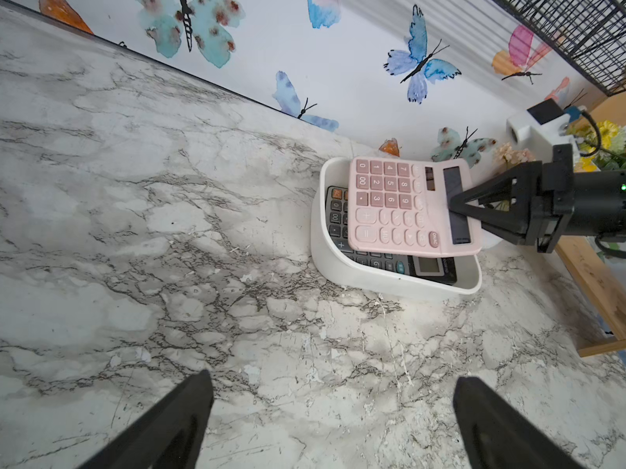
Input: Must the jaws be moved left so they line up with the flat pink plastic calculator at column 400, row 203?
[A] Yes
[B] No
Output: B
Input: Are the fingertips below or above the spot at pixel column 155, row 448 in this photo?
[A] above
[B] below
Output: A
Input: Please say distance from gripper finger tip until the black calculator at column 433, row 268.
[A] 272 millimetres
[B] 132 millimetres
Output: A
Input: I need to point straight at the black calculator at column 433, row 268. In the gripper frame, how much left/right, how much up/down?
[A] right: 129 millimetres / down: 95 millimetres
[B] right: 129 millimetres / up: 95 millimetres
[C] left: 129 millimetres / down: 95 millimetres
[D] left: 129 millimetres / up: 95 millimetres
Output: A
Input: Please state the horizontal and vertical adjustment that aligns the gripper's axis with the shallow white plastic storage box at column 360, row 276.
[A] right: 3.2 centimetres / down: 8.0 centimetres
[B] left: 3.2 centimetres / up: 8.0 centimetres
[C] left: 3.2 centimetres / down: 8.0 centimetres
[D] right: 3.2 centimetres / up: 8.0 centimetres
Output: A
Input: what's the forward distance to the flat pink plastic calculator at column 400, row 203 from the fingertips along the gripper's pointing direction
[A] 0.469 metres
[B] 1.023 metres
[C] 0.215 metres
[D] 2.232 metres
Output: C
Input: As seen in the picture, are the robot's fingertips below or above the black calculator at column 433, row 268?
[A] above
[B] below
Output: B
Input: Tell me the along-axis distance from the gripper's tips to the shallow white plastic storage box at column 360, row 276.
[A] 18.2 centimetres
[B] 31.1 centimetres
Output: A
